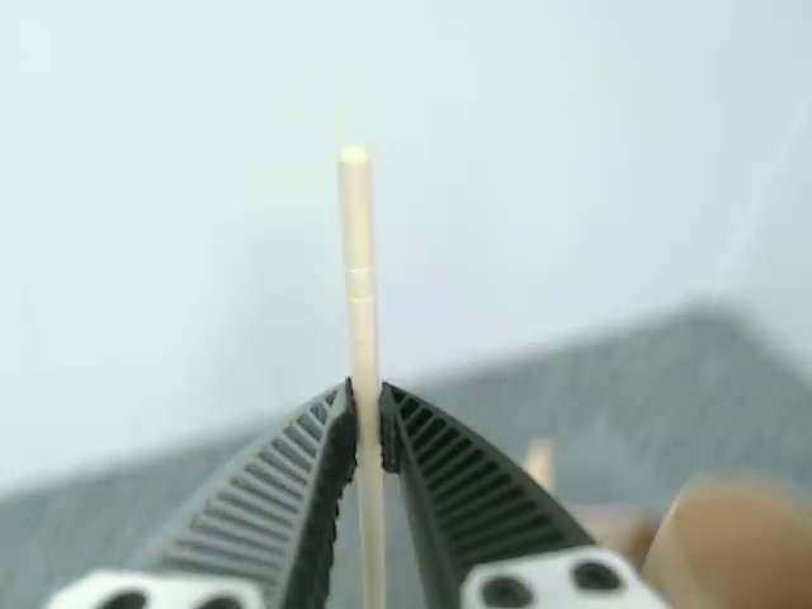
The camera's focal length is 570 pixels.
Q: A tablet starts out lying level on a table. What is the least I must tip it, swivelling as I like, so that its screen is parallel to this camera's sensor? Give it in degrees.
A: 53 deg
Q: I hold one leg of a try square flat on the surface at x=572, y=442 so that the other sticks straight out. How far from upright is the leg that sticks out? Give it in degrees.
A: 0 deg
